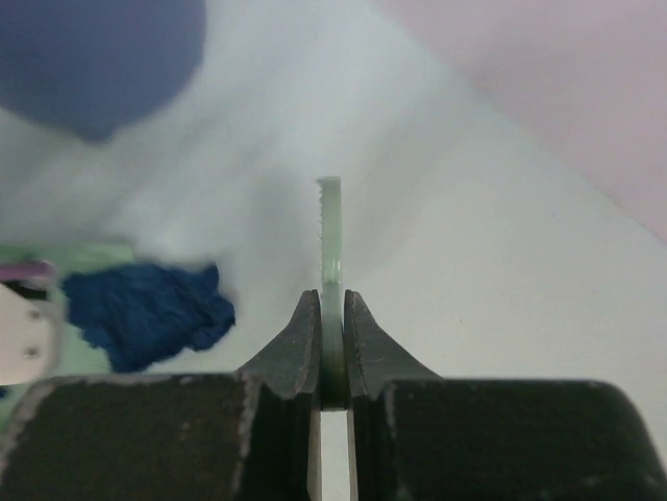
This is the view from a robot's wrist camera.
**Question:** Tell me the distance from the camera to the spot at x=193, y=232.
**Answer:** 36.8 cm

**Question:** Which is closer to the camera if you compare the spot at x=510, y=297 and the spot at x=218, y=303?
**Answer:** the spot at x=218, y=303

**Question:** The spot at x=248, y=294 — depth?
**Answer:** 36.3 cm

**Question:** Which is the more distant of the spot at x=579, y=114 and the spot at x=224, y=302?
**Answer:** the spot at x=579, y=114

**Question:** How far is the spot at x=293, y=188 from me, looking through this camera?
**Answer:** 39.7 cm

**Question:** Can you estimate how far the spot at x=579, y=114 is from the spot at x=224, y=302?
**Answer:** 39.2 cm

